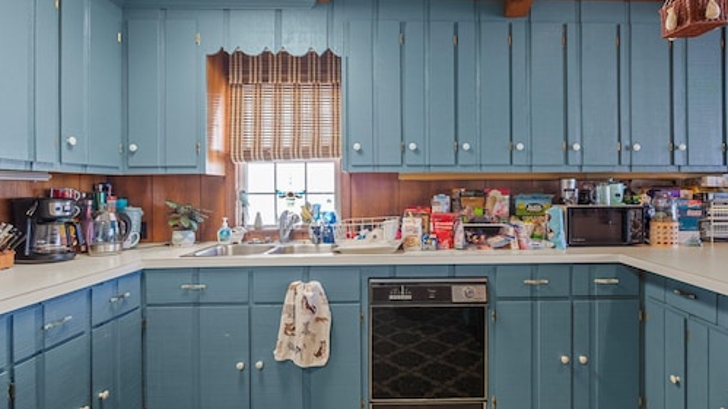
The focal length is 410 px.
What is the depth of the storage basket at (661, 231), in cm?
244.0
